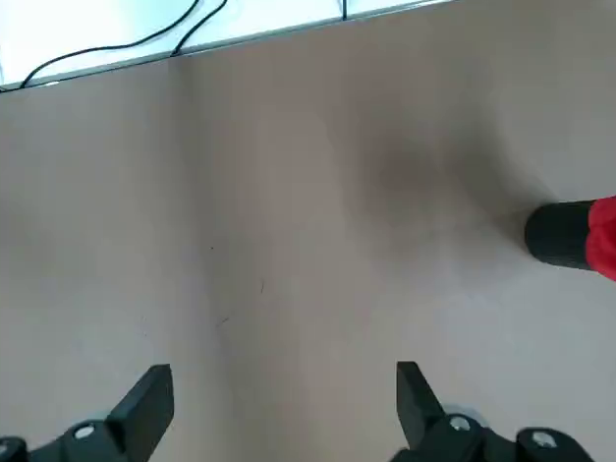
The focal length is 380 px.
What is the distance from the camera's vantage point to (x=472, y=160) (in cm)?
58.4

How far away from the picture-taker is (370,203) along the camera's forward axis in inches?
23.05

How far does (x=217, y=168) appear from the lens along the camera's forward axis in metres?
0.586

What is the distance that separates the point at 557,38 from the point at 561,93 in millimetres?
85

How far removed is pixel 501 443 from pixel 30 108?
2.392 ft

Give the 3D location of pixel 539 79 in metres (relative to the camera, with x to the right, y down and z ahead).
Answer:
(0.358, -0.235, 0.582)

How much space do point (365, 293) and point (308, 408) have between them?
20.0 cm

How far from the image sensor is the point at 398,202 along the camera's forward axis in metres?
0.585

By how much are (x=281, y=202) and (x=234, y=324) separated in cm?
20.2

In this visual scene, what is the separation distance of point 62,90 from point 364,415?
688mm

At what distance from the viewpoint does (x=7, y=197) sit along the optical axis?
58.8 cm

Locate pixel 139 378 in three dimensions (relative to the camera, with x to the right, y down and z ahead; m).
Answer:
(-0.263, 0.230, 0.588)

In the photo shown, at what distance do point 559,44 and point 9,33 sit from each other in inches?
33.71

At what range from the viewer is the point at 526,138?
1.914 ft

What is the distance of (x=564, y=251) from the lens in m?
0.475

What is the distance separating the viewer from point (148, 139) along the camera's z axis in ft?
1.925

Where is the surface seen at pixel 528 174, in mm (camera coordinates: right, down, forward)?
(340, -88, 584)

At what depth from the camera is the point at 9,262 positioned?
1.932ft
